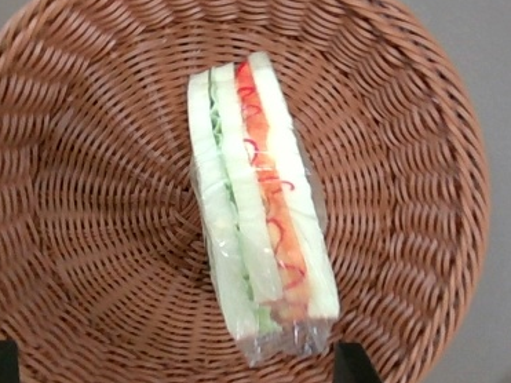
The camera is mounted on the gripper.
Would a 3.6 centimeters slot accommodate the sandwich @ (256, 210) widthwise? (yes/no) No
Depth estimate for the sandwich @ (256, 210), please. Looks like 232 millimeters.
